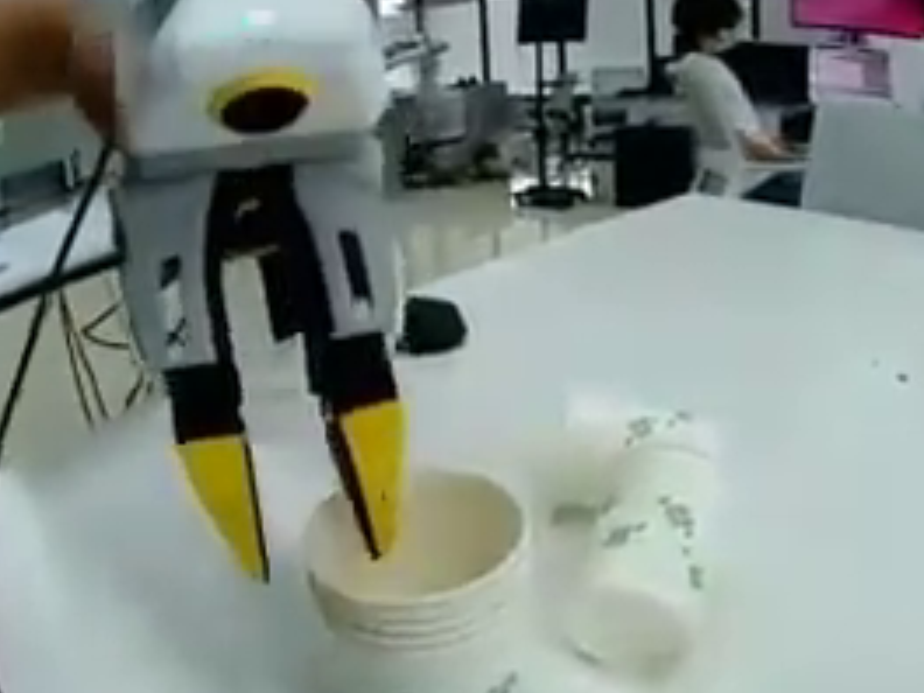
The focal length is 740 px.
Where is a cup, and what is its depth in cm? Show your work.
Location: (425, 645)
Endpoints: (323, 617), (512, 617)
Size in pixels = 512 - 323 = 189 px
True size ~ 5.8 cm
Distance from the camera = focal length * true size / size in pixels = 740 * 5.8 / 189 = 22.7 cm
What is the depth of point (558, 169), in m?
4.912
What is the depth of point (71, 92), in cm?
22.8
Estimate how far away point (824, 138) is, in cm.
109.3
